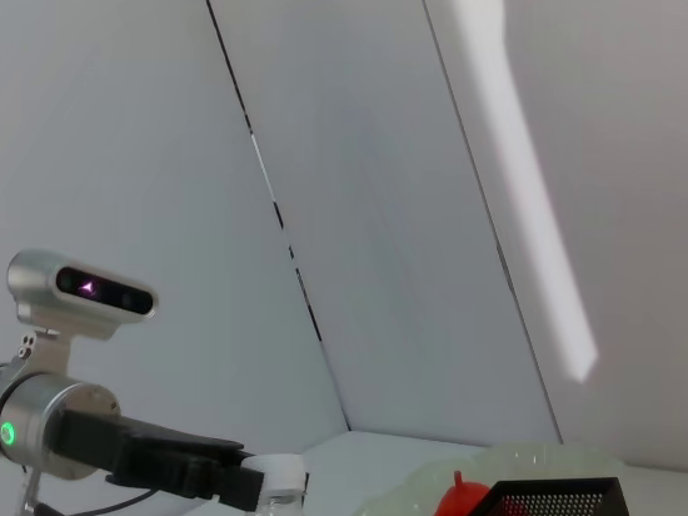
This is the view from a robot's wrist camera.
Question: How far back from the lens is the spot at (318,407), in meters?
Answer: 1.067 m

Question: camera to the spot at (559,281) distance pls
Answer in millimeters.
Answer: 676 mm

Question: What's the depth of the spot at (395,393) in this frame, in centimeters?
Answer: 95.8 cm

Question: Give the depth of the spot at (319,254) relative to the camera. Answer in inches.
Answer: 39.6 in

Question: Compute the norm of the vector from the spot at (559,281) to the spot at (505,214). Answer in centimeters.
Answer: 8.0 cm

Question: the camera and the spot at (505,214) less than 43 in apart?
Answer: Yes

